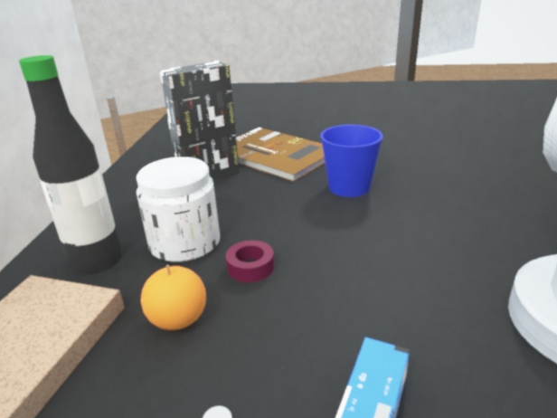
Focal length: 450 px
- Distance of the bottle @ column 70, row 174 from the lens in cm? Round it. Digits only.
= 45
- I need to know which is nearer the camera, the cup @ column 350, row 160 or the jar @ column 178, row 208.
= jar
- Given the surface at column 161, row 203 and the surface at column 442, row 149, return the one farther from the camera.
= surface at column 442, row 149
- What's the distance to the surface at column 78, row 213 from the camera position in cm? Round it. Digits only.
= 47
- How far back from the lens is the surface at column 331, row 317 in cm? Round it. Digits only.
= 44
